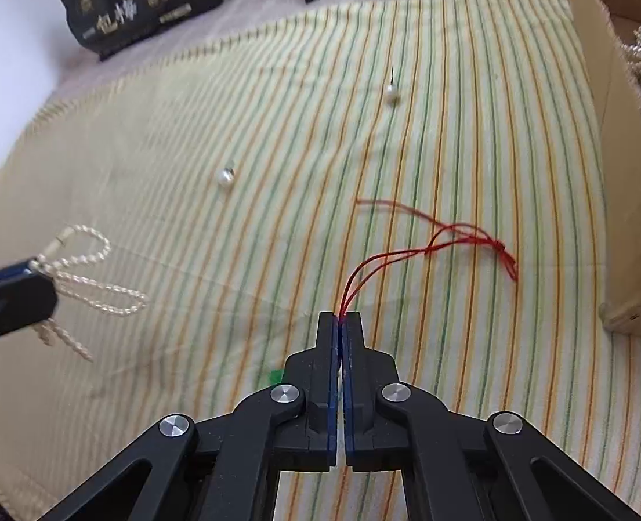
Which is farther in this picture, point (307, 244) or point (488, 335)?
point (307, 244)

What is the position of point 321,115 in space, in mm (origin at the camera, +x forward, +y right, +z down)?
(195, 0, -84)

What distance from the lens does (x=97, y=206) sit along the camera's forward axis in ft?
0.778

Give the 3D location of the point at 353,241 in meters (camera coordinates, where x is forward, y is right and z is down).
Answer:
(0.157, 0.015, -0.009)

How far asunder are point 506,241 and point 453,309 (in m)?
0.037

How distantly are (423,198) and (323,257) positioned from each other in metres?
0.052

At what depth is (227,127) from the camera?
21.7cm

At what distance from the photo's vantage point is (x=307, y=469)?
71mm

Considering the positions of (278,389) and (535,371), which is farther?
(535,371)

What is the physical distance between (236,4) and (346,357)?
1.296ft

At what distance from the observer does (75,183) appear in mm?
264

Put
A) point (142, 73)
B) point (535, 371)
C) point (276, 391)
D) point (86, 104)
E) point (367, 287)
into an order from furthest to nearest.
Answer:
point (86, 104) → point (142, 73) → point (367, 287) → point (535, 371) → point (276, 391)

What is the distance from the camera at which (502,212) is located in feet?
0.457

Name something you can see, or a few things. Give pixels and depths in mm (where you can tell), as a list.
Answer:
- cardboard box [601,123]: 126 mm
- red cord [433,239]

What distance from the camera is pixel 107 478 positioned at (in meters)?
0.050

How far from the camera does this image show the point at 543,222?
0.131 m

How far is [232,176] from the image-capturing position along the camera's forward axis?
0.636 ft
